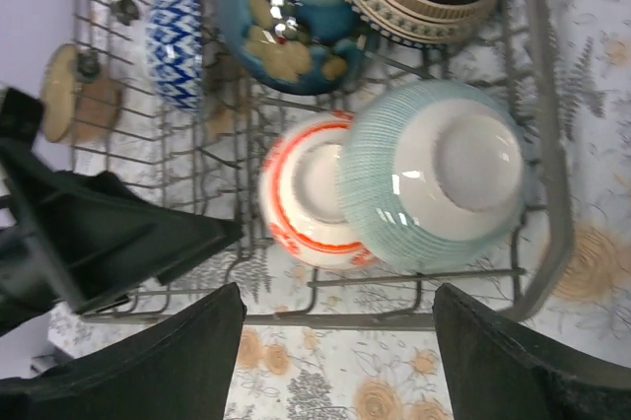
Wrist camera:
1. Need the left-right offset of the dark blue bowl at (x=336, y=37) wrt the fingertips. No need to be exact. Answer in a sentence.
The side-to-side move that centers the gripper on the dark blue bowl at (x=336, y=37) is 1 mm left.
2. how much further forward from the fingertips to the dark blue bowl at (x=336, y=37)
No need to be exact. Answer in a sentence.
The along-axis distance from the fingertips to the dark blue bowl at (x=336, y=37) works out to 190 mm.
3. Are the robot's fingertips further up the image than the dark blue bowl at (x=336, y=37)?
No.
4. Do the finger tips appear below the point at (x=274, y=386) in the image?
No.
